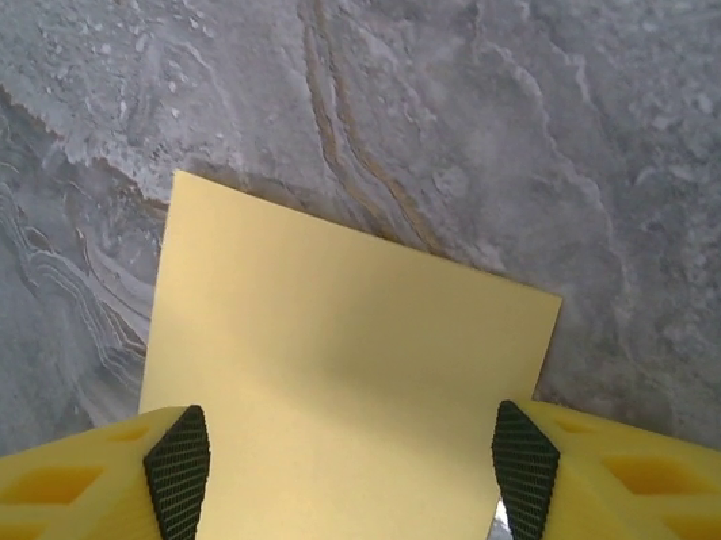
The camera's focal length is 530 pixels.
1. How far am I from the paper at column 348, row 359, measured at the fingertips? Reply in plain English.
About 21 mm straight-line.
